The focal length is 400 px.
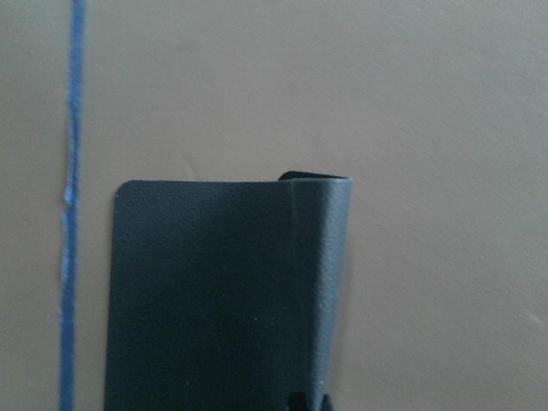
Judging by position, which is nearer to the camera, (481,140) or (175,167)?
(481,140)

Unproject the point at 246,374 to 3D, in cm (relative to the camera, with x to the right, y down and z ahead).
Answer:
(-1.3, 7.7, 17.9)

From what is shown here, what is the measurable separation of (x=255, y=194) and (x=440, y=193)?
0.262ft

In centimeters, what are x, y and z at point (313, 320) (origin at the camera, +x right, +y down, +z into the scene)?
(1.7, 5.0, 17.1)

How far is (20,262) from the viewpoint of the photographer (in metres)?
0.233

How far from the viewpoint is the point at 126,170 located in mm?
213

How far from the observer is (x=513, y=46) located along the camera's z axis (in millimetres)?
159

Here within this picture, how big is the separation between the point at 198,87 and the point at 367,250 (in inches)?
4.56

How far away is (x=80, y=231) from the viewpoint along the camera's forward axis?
0.725 ft

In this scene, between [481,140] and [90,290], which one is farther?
[90,290]

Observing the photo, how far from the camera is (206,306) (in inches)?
7.29

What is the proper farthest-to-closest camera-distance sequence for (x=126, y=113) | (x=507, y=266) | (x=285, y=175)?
1. (x=126, y=113)
2. (x=285, y=175)
3. (x=507, y=266)

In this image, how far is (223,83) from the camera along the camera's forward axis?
0.197 metres

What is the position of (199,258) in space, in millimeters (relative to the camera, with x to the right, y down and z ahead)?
(-36, 26, 188)

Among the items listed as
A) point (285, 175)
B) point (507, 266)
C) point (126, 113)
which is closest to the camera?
point (507, 266)

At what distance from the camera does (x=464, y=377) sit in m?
0.159

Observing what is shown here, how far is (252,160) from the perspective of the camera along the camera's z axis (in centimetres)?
19.1

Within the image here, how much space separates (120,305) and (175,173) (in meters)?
0.072

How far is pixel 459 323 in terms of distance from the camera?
0.527ft

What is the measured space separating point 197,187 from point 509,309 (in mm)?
144

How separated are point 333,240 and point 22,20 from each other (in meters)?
0.231

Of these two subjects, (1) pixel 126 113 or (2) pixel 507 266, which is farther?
(1) pixel 126 113

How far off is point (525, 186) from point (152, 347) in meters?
0.180
